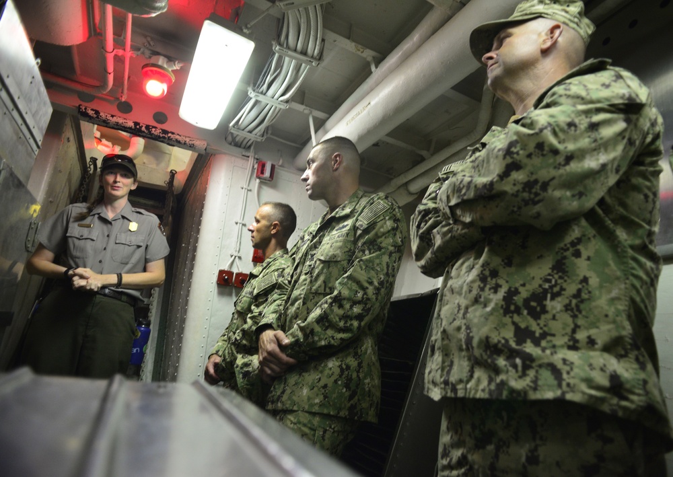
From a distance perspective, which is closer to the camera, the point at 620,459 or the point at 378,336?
the point at 620,459

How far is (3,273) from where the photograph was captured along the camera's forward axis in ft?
5.43

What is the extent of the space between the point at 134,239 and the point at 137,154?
2.51 meters

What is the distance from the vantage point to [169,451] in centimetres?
30

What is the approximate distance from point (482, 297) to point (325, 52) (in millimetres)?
2544

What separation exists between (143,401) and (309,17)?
2.51 m

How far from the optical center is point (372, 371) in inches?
70.8

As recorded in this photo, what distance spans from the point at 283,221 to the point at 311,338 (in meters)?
1.83

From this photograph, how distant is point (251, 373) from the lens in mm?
2047

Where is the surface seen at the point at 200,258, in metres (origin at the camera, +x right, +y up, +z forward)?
(-1.26, -0.18, 3.64)

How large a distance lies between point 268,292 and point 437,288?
1217 mm

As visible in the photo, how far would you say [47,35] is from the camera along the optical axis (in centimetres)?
242

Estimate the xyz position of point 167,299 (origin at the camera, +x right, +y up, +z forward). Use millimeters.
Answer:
(-2397, -861, 5590)

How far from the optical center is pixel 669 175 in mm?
1599

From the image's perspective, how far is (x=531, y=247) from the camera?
102cm

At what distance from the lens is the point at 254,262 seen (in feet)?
12.3

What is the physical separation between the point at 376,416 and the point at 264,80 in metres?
2.42

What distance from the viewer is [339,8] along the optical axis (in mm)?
2607

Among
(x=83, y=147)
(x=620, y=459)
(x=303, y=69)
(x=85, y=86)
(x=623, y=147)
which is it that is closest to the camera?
(x=620, y=459)

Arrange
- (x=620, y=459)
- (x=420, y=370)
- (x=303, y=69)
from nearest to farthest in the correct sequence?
1. (x=620, y=459)
2. (x=420, y=370)
3. (x=303, y=69)

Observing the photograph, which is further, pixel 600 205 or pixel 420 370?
pixel 420 370

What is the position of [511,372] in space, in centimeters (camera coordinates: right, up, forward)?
(40, -31, 90)
